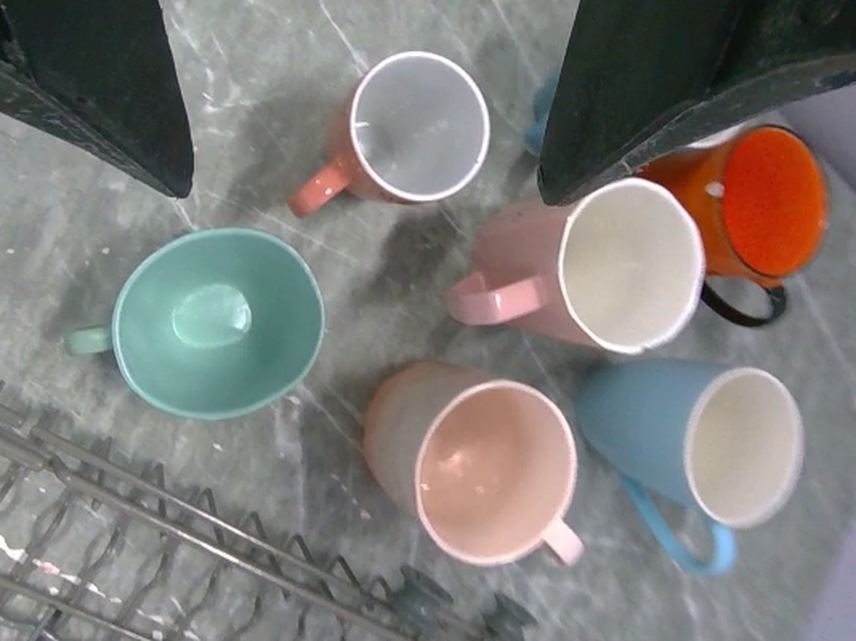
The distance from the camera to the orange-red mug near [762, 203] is 39 cm.
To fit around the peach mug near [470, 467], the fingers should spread 11 cm.
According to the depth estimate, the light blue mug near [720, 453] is 37 cm from the camera.
